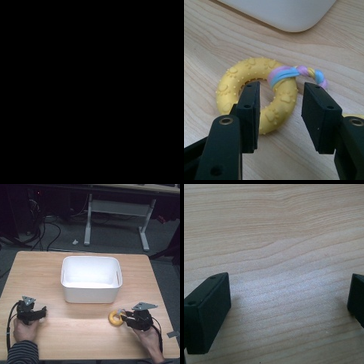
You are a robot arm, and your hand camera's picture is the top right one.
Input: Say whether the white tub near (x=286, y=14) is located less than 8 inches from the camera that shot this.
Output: yes
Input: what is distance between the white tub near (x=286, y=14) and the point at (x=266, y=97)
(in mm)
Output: about 82 millimeters
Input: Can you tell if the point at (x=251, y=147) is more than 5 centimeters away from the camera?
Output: yes
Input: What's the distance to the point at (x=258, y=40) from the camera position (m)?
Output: about 0.180 meters
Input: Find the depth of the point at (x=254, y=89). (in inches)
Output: about 3.7 inches
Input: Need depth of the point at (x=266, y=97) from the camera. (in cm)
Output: about 15.1 centimeters
